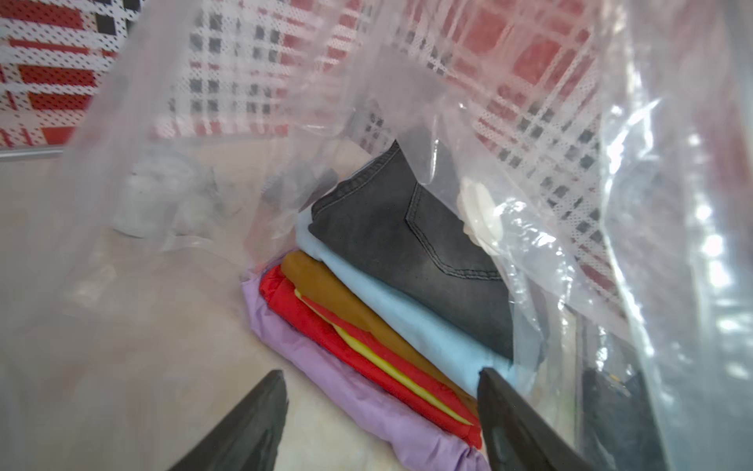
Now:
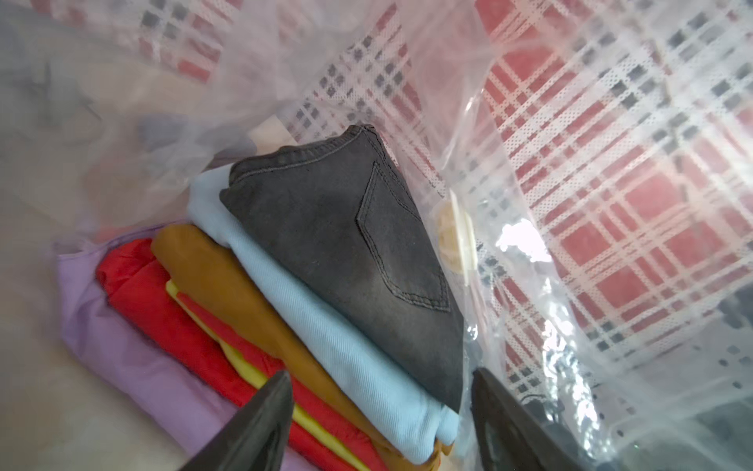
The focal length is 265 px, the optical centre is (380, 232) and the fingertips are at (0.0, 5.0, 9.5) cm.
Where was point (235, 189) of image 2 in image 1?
[315, 222]
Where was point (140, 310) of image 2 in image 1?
[285, 309]
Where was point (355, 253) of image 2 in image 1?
[406, 246]
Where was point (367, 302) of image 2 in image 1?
[420, 282]
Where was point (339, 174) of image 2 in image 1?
[385, 187]
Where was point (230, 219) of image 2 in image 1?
[318, 242]
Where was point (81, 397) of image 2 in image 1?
[268, 363]
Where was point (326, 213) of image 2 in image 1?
[379, 221]
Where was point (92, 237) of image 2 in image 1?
[253, 270]
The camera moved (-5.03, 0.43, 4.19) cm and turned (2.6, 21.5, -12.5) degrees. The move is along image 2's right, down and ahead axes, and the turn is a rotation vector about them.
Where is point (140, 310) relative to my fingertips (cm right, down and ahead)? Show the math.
In image 1: (285, 309)
Lens distortion: small, but non-square pixels can throw off triangulation
Estimated depth ~ 17.9 cm
Right of the camera ~ -16.3 cm
Down from the camera ~ 4.9 cm
From the fingertips = (right, down, depth) - fingertips = (-16.3, 4.9, 17.9) - (0.0, 5.0, 9.5) = (-16.3, -0.1, 8.4) cm
Between the fingers? no
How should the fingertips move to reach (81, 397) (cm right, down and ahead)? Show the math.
In image 1: (268, 363)
Lens distortion: small, but non-square pixels can throw off triangulation
Estimated depth ~ 15.5 cm
Right of the camera ~ -17.6 cm
Down from the camera ~ 9.0 cm
From the fingertips = (right, down, depth) - fingertips = (-17.6, 9.0, 15.5) - (0.0, 5.0, 9.5) = (-17.6, 4.0, 6.0) cm
Between the fingers? no
